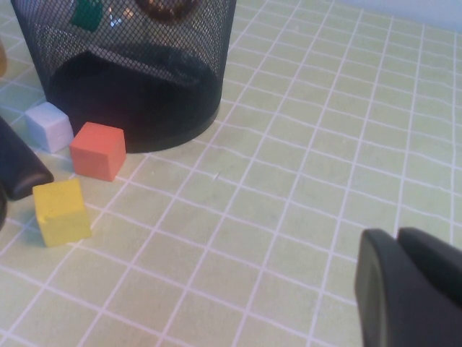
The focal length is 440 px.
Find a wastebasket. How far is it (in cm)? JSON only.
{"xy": [132, 65], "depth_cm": 36.8}
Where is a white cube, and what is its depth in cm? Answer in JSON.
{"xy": [48, 124], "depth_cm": 39.5}
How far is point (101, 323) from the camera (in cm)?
30.6
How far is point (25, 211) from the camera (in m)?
0.368
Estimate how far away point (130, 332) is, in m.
0.303
